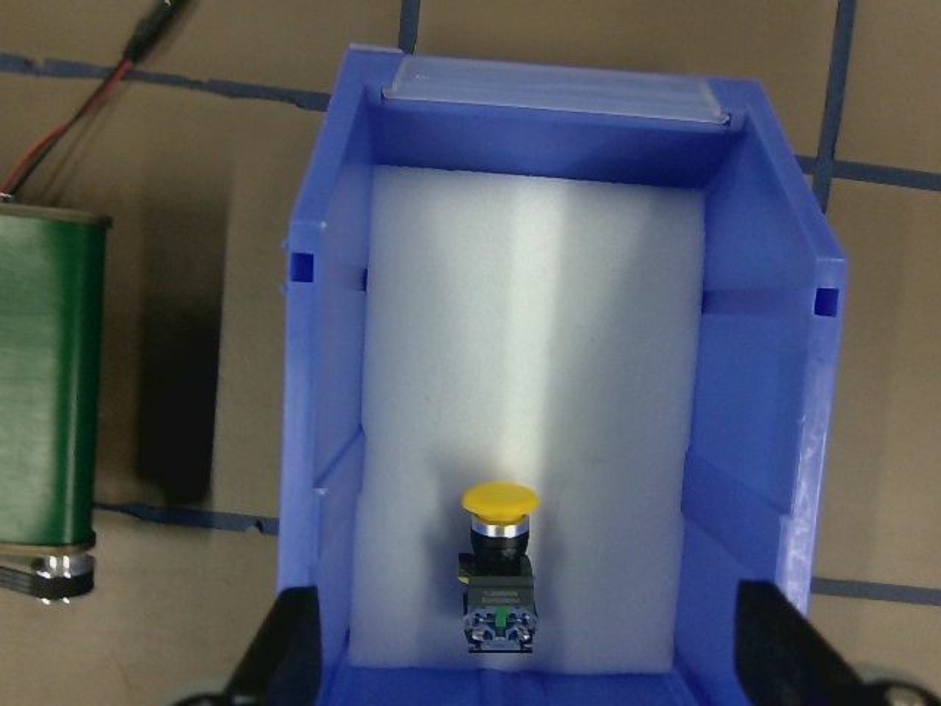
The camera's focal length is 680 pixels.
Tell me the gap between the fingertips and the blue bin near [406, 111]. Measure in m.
0.231 m
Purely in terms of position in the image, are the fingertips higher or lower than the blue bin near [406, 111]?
lower
